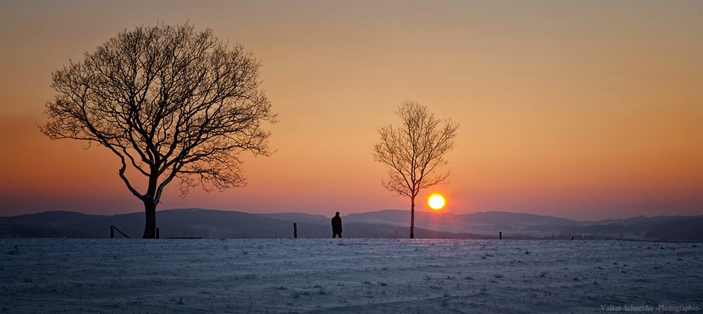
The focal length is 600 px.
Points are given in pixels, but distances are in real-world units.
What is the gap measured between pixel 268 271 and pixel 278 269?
56cm

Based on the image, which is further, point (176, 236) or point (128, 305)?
point (176, 236)

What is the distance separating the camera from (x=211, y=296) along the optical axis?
13.2 m

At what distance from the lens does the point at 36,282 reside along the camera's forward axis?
13883 millimetres

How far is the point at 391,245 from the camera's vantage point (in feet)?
97.2

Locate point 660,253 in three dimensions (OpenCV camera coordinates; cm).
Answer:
(1456, 457, 2819)

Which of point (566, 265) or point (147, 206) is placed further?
point (147, 206)

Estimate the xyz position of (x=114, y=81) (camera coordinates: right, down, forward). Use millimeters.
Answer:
(-15617, -4966, 39500)

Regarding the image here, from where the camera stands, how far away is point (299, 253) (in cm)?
2272

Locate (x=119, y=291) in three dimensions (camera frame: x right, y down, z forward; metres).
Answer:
(-5.13, 2.99, 13.26)

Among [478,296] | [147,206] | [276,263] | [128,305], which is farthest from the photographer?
[147,206]

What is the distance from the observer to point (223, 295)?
13289mm

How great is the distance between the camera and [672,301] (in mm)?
15219

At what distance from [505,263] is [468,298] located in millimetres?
8138

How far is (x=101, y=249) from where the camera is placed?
843 inches

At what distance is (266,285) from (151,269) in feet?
12.8

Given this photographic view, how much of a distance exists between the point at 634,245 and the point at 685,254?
24.6ft

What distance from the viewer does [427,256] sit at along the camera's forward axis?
22891 millimetres

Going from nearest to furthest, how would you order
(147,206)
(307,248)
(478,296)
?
(478,296)
(307,248)
(147,206)

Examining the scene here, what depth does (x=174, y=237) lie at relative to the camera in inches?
1587

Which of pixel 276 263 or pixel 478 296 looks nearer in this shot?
pixel 478 296

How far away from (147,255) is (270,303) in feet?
28.9

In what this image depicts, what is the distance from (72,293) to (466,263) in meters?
12.9
